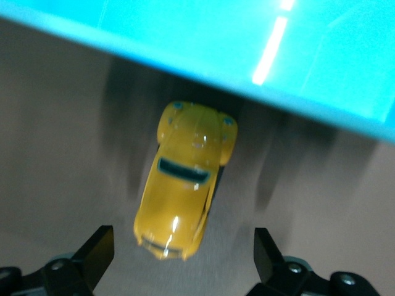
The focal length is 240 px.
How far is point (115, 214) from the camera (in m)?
0.182
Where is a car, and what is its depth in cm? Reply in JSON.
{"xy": [188, 197], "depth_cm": 13.9}
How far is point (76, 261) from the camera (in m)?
0.114
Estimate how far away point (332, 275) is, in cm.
9.9
